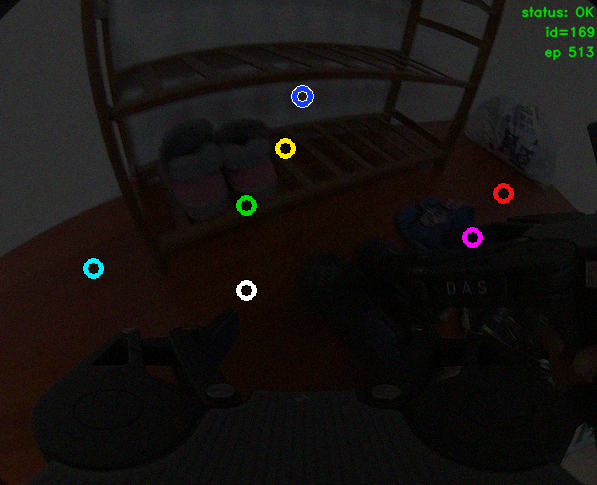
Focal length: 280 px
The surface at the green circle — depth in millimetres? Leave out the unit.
404
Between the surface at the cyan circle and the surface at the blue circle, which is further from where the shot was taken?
surface at the blue circle
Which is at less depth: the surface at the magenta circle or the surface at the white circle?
surface at the magenta circle
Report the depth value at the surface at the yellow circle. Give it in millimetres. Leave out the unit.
618
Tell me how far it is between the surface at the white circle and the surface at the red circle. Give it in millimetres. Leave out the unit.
742
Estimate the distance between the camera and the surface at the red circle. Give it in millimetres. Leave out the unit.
650
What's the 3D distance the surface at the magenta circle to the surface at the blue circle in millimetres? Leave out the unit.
496
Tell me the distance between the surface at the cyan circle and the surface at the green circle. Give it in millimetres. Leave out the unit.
276
